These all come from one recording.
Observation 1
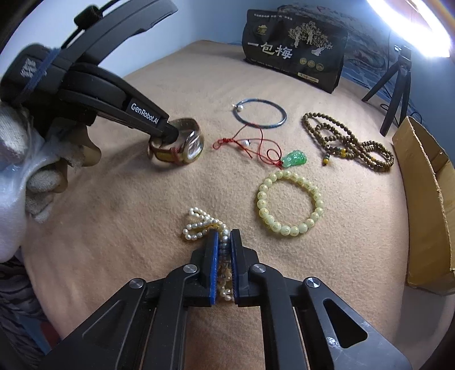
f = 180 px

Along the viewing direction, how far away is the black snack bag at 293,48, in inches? 10
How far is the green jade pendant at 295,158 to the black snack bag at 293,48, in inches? 11
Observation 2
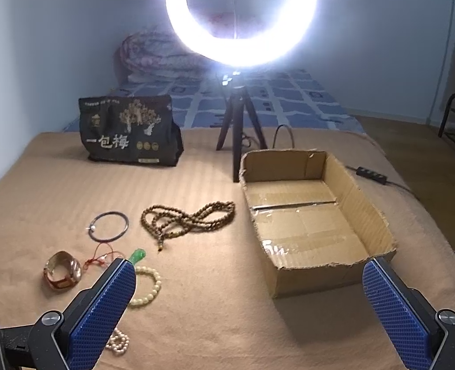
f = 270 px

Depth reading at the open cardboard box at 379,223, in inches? 13
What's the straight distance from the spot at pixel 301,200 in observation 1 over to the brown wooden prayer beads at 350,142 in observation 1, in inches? 5
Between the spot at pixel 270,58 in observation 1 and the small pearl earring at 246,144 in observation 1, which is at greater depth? spot at pixel 270,58 in observation 1
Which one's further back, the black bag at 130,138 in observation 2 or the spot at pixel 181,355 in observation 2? black bag at 130,138 in observation 2
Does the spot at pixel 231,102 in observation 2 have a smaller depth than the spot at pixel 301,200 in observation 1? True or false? false
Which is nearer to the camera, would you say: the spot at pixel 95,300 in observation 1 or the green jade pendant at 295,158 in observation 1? spot at pixel 95,300 in observation 1
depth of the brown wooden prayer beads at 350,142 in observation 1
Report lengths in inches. 7
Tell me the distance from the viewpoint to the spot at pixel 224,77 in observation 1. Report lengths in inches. 11
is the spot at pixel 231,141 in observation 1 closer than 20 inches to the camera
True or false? true
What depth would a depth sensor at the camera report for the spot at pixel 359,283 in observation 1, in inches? 4
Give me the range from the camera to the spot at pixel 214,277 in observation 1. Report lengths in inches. 3
